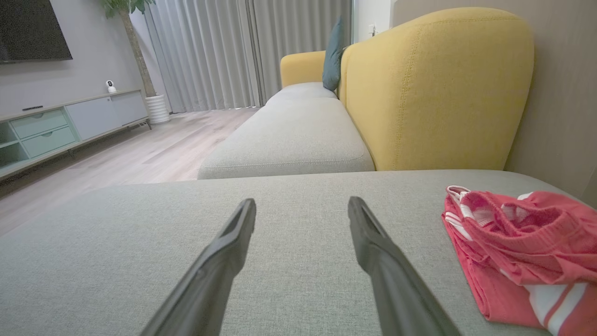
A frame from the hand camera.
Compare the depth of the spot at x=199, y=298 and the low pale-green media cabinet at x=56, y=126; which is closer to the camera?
spot at x=199, y=298
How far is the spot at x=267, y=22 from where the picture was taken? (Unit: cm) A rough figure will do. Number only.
321
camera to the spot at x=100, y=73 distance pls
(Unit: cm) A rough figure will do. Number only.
251
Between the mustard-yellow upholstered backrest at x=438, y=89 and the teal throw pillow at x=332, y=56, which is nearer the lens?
mustard-yellow upholstered backrest
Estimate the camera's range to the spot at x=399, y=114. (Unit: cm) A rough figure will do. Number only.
55
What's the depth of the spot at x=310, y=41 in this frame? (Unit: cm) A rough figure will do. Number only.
330
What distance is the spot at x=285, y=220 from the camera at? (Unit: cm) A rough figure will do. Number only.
35
